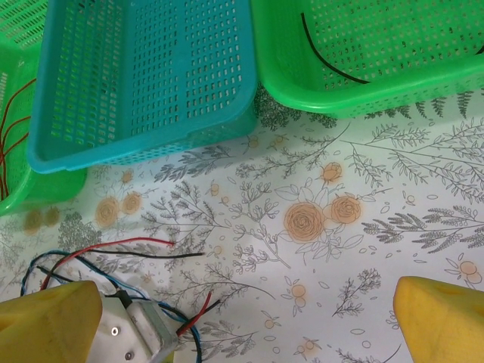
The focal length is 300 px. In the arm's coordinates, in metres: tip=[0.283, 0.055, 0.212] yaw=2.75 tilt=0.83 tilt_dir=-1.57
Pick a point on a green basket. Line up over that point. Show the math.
Green basket: pixel (380, 54)
Spot straight below the gripper: (329, 280)
Error right in the picture ≈ 0.074 m
Error up in the picture ≈ 0.218 m
Picture right, in the arm's axes = (cos(yaw), sin(yaw)) = (cos(2.75), sin(2.75)) = (-0.924, 0.382)
Picture up, in the arm's axes = (-sin(yaw), cos(yaw)) = (-0.382, -0.924)
Move = error right · picture right + error up · picture up = 0.074 · (-0.924, 0.382) + 0.218 · (-0.382, -0.924) = (-0.152, -0.173) m
New position = tip + move = (0.283, 0.055) + (-0.152, -0.173) = (0.131, -0.118) m
Distance to move = √((-0.152)² + (-0.173)²) = 0.230 m
Lined up before the move (within 0.02 m)? 0.230 ≥ 0.02, so no
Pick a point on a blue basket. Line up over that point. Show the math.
Blue basket: pixel (145, 79)
Spot straight below the gripper: (329, 280)
Error right in the picture ≈ -0.226 m
Error up in the picture ≈ 0.273 m
Picture right, in the arm's axes = (cos(yaw), sin(yaw)) = (cos(2.75), sin(2.75)) = (-0.924, 0.382)
Picture up, in the arm's axes = (-sin(yaw), cos(yaw)) = (-0.382, -0.924)
Move = error right · picture right + error up · picture up = -0.226 · (-0.924, 0.382) + 0.273 · (-0.382, -0.924) = (0.105, -0.339) m
New position = tip + move = (0.283, 0.055) + (0.105, -0.339) = (0.388, -0.284) m
Distance to move = √(0.105² + (-0.339)²) = 0.355 m
Lined up before the move (within 0.02 m)? 0.355 ≥ 0.02, so no
